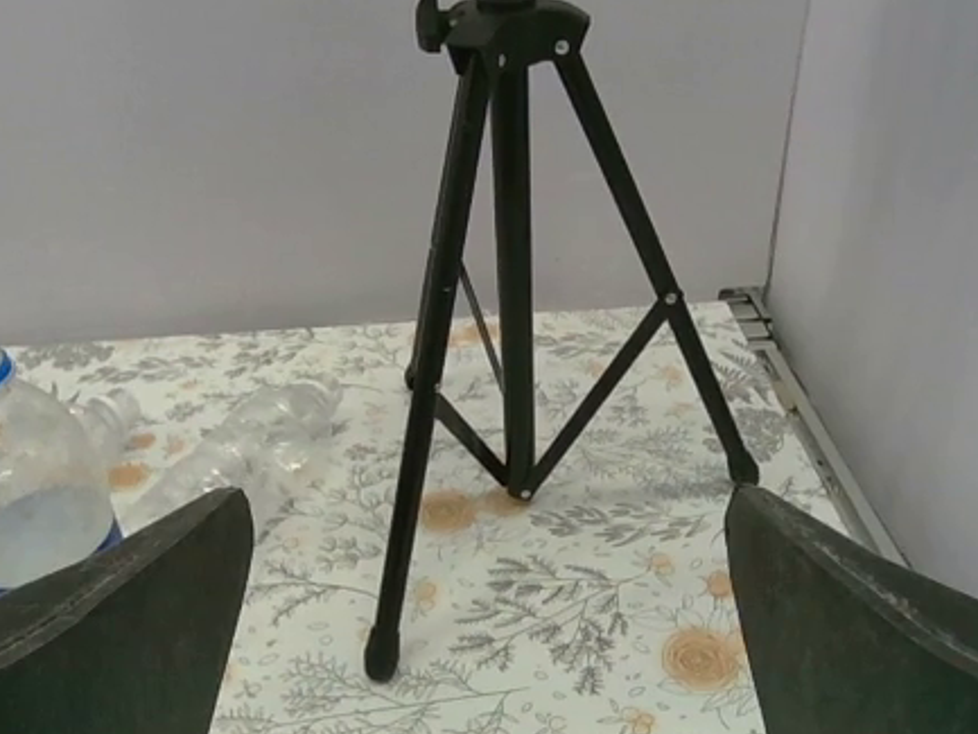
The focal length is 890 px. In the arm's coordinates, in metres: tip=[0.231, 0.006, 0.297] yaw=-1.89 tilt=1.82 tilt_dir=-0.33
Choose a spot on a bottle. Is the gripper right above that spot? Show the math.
Bottle: pixel (10, 475)
Spot straight below the gripper: below the image
Gap right in the image ≈ -0.181 m
Gap up in the image ≈ 0.133 m
Image right, in the arm's axes = (cos(yaw), sin(yaw)) = (cos(-1.89), sin(-1.89)) = (-0.314, -0.949)
Image up, in the arm's axes = (-sin(yaw), cos(yaw)) = (0.949, -0.314)
Move = gap right × image right + gap up × image up = -0.181 × (-0.314, -0.949) + 0.133 × (0.949, -0.314) = (0.183, 0.130) m
New position = tip + move = (0.231, 0.006) + (0.183, 0.130) = (0.414, 0.136) m
Length of the move = √(0.183² + 0.130²) = 0.224 m
Lined up (within 0.02 m)? 0.224 ≥ 0.02, so no
